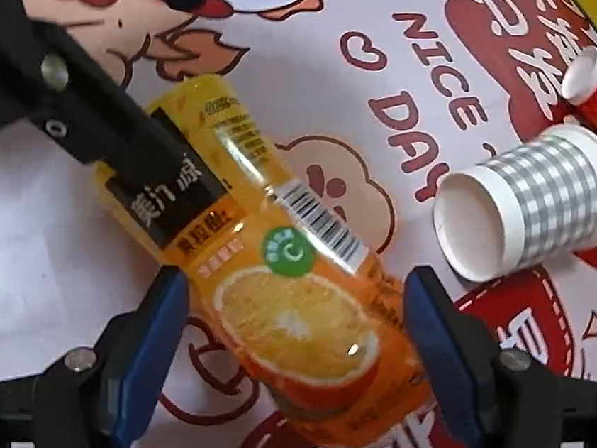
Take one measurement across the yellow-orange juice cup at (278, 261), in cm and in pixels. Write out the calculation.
Actual size ≈ 5.1 cm
Opposite edges: (207, 324), (333, 214)
Apparent size = sqrt((333 - 207)^2 + (324 - 214)^2) = 167 px
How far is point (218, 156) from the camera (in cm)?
12.4
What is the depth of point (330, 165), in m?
0.209
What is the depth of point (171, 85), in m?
0.199
